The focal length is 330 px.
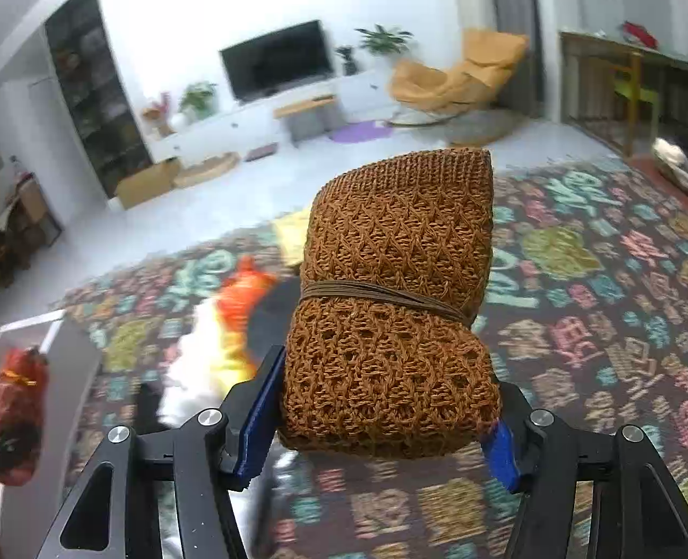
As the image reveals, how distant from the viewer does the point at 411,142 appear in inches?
79.72

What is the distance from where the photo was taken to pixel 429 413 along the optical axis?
0.259 feet

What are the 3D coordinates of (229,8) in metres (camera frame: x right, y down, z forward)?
(-1.011, -2.196, 1.937)

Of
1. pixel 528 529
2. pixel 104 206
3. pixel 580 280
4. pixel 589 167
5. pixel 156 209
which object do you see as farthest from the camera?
pixel 104 206

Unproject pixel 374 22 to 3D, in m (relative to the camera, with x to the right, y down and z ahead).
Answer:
(0.193, -2.058, 2.073)

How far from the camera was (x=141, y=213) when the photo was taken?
242.6 cm

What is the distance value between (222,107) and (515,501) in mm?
3117

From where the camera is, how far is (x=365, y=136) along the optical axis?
226.5 cm

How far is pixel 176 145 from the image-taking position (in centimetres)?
258.3

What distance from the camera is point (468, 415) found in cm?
7.8

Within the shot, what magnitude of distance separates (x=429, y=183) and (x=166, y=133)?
3242mm

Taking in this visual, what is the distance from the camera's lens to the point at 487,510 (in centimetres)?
18.9

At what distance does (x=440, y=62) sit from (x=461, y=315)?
294.5 cm

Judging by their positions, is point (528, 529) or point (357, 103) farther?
point (357, 103)

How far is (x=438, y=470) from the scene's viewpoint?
0.23 meters

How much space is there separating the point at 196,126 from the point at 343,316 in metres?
3.05

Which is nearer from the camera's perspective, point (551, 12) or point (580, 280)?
point (580, 280)

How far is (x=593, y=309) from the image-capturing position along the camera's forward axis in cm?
28.3

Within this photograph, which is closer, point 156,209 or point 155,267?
point 155,267

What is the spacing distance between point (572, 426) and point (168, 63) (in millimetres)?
3342

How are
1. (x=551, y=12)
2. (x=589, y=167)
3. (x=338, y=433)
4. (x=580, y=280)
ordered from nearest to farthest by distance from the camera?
(x=338, y=433)
(x=580, y=280)
(x=589, y=167)
(x=551, y=12)

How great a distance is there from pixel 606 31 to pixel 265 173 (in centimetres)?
278.7

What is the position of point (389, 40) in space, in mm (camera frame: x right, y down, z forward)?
(330, -1937, 2172)
